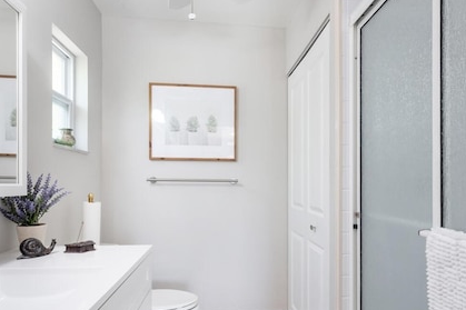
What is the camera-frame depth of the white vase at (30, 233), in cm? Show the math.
Opposite edges: (16, 233), (46, 233)
Physical size across the view ~ 12.3 cm
Size in pixels = 46 - 16 = 30 px
Focal length ~ 310 px
Distance = focal length * physical size / size in pixels = 310 * 12.3 / 30 = 127.1 cm
